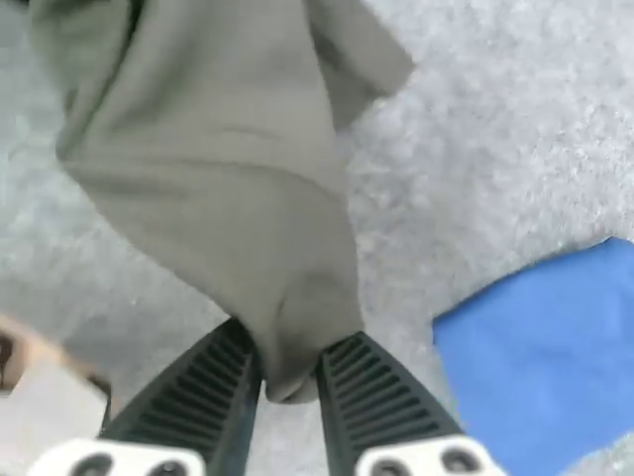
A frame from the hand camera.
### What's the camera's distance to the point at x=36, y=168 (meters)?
Roughly 0.216 meters from the viewpoint.

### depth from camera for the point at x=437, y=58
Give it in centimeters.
The point at x=437, y=58 sits about 27.1 centimeters away.

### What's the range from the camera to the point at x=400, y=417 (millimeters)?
It's 88 millimeters away.

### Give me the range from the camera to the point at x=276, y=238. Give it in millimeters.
Estimated at 133 millimeters.

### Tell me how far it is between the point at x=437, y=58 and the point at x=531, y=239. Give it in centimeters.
Estimated: 14.3 centimeters.

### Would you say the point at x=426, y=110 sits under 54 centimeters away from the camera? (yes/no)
yes

